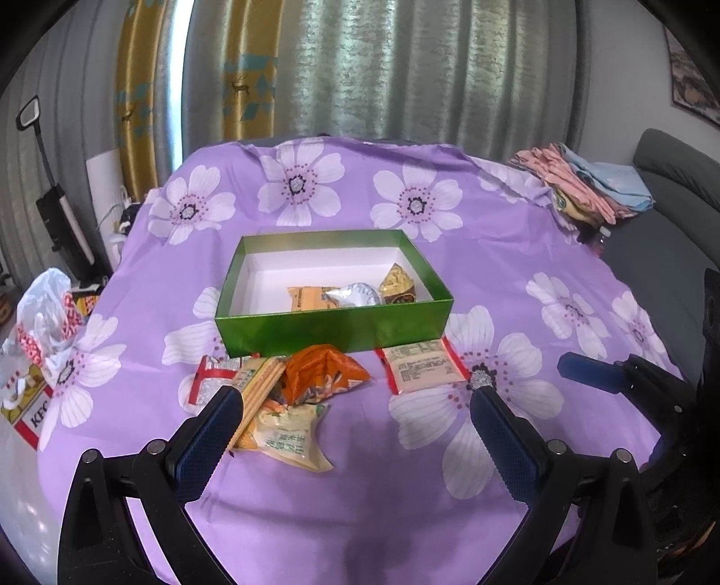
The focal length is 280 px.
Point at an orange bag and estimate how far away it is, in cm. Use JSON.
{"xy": [324, 373], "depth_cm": 25.8}
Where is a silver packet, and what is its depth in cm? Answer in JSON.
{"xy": [357, 295], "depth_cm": 33.8}
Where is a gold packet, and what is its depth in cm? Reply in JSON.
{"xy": [398, 285], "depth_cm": 36.4}
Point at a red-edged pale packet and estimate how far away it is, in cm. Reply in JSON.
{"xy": [425, 367], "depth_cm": 29.7}
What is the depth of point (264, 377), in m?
0.239
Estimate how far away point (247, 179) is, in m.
0.588
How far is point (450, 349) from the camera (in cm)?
32.5
